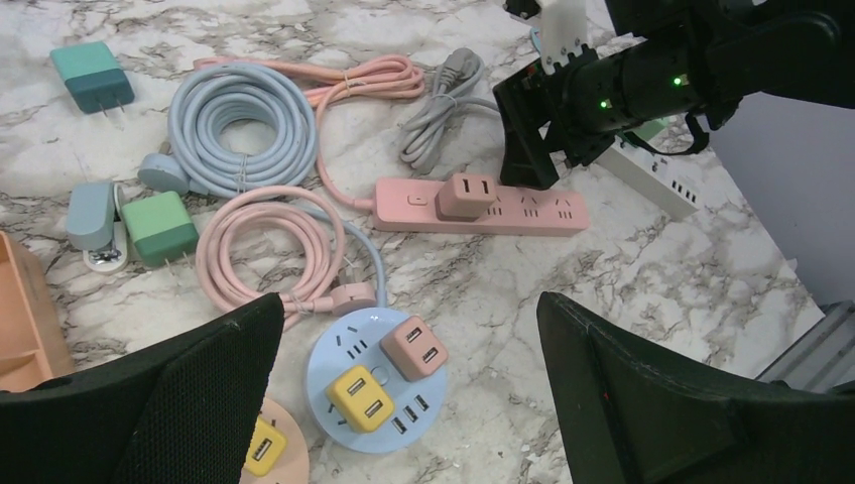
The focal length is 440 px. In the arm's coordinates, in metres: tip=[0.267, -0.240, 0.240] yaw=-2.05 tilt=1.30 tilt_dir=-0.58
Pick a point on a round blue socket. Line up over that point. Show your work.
Round blue socket: pixel (348, 348)
Where the gripper would land: (328, 374)
Offset right in the picture: about 0.013 m
Offset up in the picture: about 0.020 m
Picture right, in the arm's axes = (cos(yaw), sin(yaw)) = (cos(-2.05), sin(-2.05)) = (-0.461, -0.887)
Picture up, in the arm's axes = (-sin(yaw), cos(yaw)) = (0.887, -0.461)
Move = offset right * picture right + offset up * picture up = 0.013 * (-0.461, -0.887) + 0.020 * (0.887, -0.461) = (0.012, -0.021) m
New position = tip + move = (0.267, -0.240) + (0.012, -0.021) = (0.279, -0.261) m
Distance to move = sqrt(0.012^2 + (-0.021)^2) = 0.024 m
Lined up to begin with (within 0.02 m)? 0.024 >= 0.02, so no
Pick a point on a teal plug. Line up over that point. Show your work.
Teal plug: pixel (87, 66)
Where the gripper would land: (328, 374)
Offset right in the picture: about -0.210 m
Offset up in the picture: about 0.228 m
Picture right, in the arm's axes = (cos(yaw), sin(yaw)) = (cos(-2.05), sin(-2.05)) = (-0.461, -0.887)
Picture up, in the arm's axes = (-sin(yaw), cos(yaw)) = (0.887, -0.461)
Move = offset right * picture right + offset up * picture up = -0.210 * (-0.461, -0.887) + 0.228 * (0.887, -0.461) = (0.299, 0.081) m
New position = tip + move = (0.267, -0.240) + (0.299, 0.081) = (0.566, -0.159) m
Distance to move = sqrt(0.299^2 + 0.081^2) = 0.310 m
Lined up to begin with (within 0.02 m)? 0.310 >= 0.02, so no
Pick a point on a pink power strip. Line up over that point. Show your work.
Pink power strip: pixel (526, 212)
Where the gripper would land: (328, 374)
Offset right in the picture: about 0.181 m
Offset up in the picture: about 0.164 m
Picture right, in the arm's axes = (cos(yaw), sin(yaw)) = (cos(-2.05), sin(-2.05)) = (-0.461, -0.887)
Picture up, in the arm's axes = (-sin(yaw), cos(yaw)) = (0.887, -0.461)
Move = offset right * picture right + offset up * picture up = 0.181 * (-0.461, -0.887) + 0.164 * (0.887, -0.461) = (0.062, -0.236) m
New position = tip + move = (0.267, -0.240) + (0.062, -0.236) = (0.329, -0.476) m
Distance to move = sqrt(0.062^2 + (-0.236)^2) = 0.244 m
Lined up to begin with (within 0.02 m)? 0.244 >= 0.02, so no
